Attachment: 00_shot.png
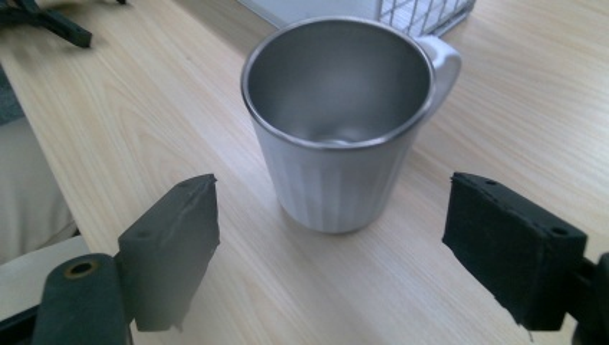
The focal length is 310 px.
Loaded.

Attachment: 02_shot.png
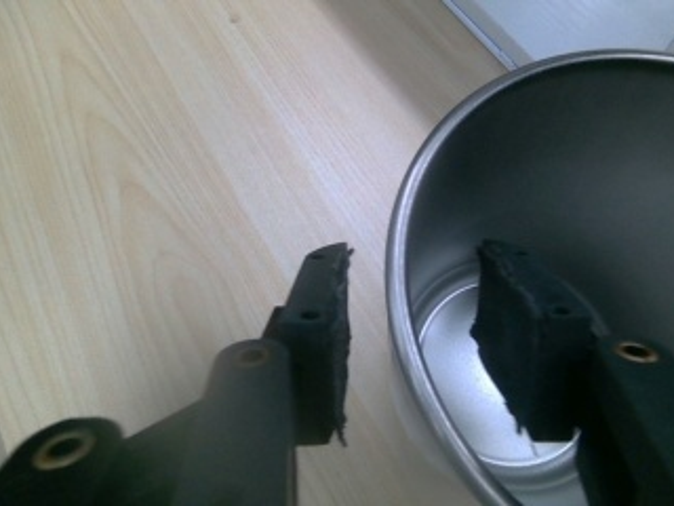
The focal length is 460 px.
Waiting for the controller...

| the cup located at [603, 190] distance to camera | 11 centimeters |
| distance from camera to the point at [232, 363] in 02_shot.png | 7 centimeters |
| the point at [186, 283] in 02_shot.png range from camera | 18 centimeters |
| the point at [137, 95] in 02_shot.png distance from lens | 22 centimeters |
